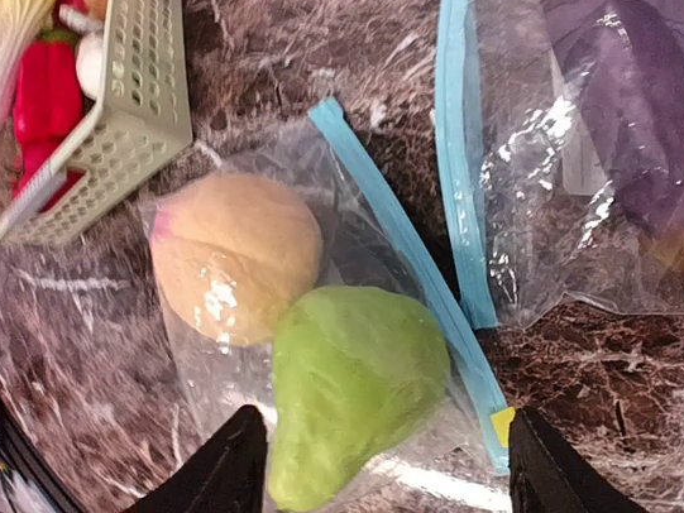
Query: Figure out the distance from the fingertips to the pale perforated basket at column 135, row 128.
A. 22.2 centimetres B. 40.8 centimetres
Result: A
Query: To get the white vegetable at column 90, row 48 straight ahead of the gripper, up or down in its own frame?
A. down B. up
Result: B
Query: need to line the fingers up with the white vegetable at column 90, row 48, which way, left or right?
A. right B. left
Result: B
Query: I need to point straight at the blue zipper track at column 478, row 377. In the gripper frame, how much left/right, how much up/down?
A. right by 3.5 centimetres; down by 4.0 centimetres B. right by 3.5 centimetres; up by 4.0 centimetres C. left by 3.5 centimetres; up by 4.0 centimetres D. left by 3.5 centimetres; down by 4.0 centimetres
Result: A
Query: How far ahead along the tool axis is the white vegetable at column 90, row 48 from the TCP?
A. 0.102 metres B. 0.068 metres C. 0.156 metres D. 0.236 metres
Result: D
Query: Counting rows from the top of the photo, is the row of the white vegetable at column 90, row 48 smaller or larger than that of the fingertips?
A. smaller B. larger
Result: A
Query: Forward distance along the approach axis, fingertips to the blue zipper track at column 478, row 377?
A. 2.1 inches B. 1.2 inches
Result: A
